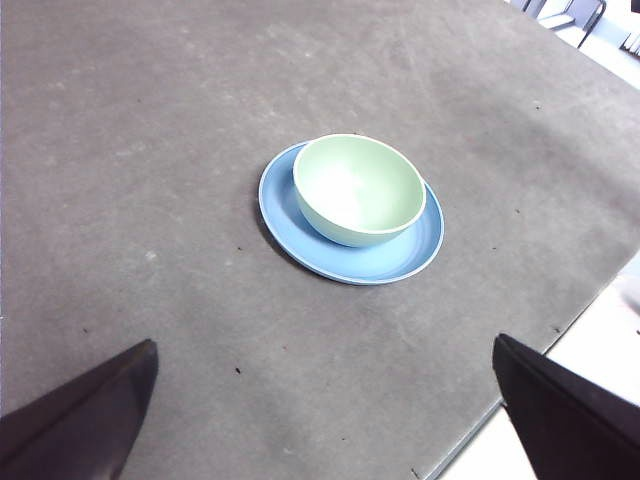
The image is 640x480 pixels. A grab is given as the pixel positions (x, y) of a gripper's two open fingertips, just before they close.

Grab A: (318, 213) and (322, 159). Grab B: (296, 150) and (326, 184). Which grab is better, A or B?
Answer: B

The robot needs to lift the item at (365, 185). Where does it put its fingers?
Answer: [[284, 171], [356, 198]]

